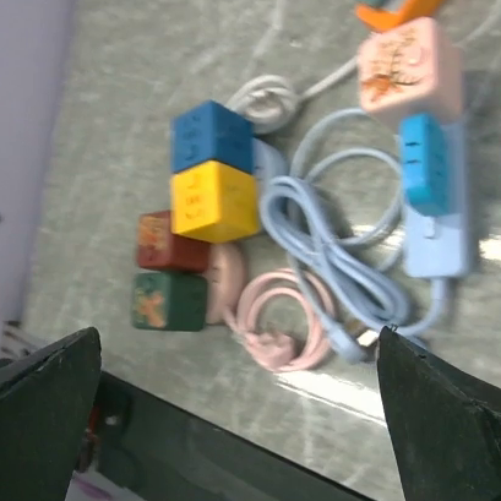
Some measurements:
Prompt: When the red cube at x=163, y=251 is dragged toward the photo's centre, which side of it leads, left or right?
Response: right

Prompt: In which direction, leftward or rightward from the camera, would a sideways sweep of the red cube at x=163, y=251 bring it into contact with the pink cube socket?
Response: rightward

Prompt: Starting from the centre of the picture, which direction leads away from the pink cube socket, right or left?
Response: left

